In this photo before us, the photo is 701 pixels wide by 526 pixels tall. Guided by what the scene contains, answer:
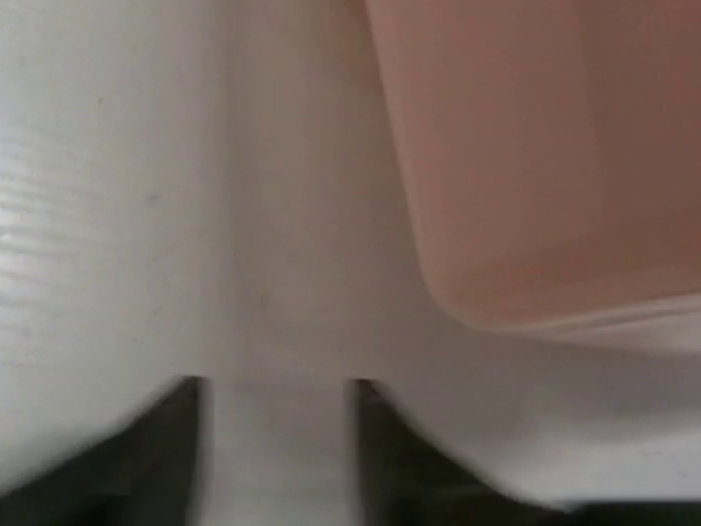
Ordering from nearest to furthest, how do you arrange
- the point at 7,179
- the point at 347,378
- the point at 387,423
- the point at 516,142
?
the point at 387,423 < the point at 516,142 < the point at 7,179 < the point at 347,378

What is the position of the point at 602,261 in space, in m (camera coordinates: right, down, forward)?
(0.045, 0.000, 0.128)

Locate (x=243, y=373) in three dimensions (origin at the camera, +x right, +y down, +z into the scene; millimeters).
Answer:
(-33, 34, 210)

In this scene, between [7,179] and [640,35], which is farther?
[7,179]

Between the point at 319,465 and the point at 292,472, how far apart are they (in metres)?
0.012

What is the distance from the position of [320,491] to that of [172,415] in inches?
4.74

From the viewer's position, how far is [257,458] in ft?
0.683

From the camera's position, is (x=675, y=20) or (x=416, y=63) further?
(x=416, y=63)

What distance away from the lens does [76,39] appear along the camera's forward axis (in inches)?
7.41

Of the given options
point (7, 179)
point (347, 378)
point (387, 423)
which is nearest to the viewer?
point (387, 423)

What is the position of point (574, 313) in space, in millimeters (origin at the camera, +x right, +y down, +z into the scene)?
(44, 10, 137)

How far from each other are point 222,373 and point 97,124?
0.262 ft

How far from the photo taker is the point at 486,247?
0.143 meters

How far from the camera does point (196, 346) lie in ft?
0.655

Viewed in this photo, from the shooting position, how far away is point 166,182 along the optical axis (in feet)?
0.660

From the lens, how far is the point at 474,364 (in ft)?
0.960

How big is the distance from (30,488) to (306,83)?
191 millimetres

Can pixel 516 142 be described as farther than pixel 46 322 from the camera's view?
No

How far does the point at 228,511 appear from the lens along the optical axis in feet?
0.650

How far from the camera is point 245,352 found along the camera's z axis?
0.211 metres

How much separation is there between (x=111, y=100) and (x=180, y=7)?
1.66 inches

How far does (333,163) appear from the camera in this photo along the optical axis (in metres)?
0.251

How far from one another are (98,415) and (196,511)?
0.042 m
